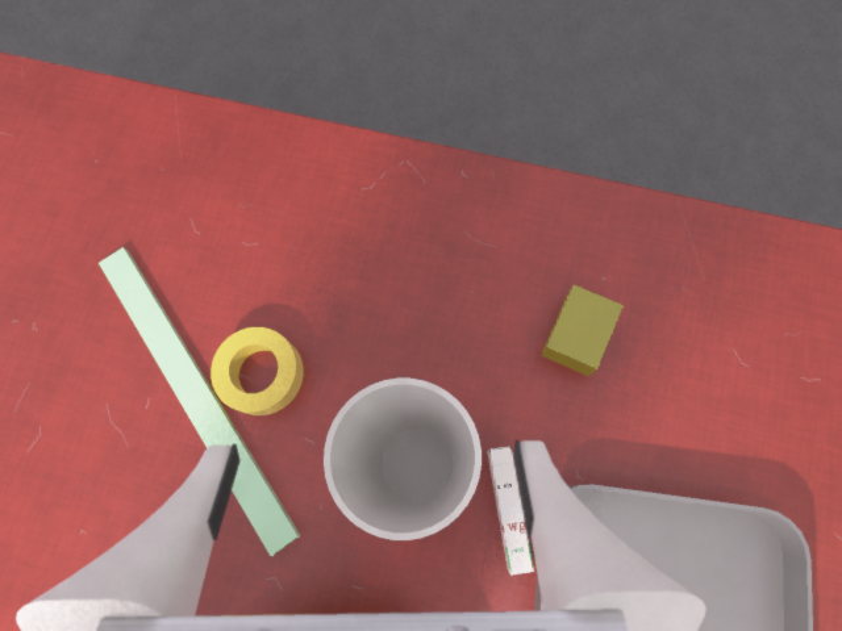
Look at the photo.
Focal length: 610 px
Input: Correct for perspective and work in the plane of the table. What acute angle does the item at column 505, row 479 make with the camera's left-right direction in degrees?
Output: about 82°
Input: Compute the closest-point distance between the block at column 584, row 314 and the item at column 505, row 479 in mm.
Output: about 64 millimeters
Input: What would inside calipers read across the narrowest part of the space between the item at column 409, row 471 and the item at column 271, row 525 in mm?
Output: about 58 millimeters
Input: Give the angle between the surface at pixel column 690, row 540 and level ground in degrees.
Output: about 0°
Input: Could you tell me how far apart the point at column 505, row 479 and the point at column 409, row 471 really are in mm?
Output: about 62 millimeters
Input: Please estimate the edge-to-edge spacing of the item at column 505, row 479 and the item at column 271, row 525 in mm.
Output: about 122 millimeters
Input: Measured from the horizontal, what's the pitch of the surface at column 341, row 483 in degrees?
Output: about 84°
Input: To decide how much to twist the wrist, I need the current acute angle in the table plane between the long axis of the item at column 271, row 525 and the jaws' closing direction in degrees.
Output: about 56°
